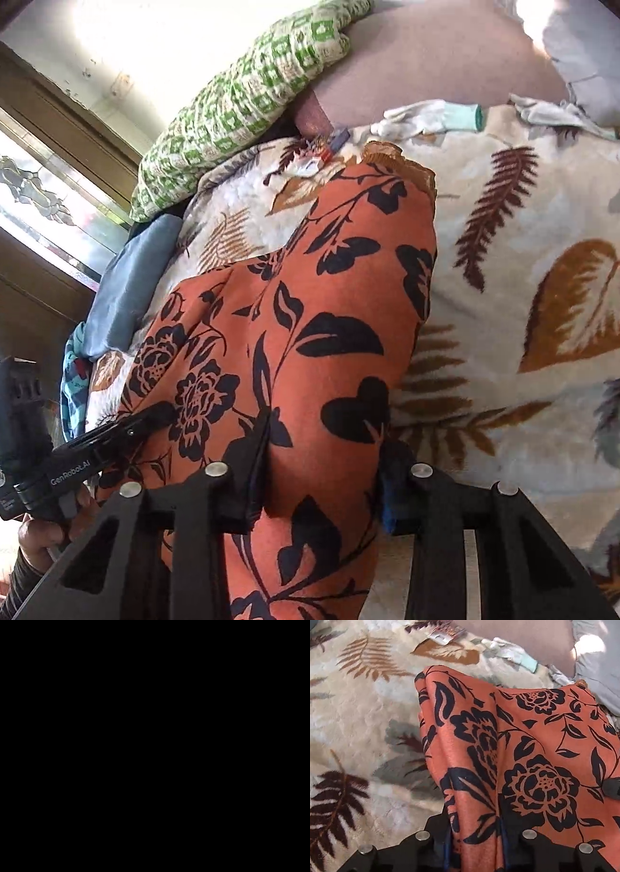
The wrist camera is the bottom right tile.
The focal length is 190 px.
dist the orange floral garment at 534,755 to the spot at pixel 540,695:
9.7 cm
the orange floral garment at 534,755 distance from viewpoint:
15.7 cm
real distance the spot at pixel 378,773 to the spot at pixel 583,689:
28.4 cm
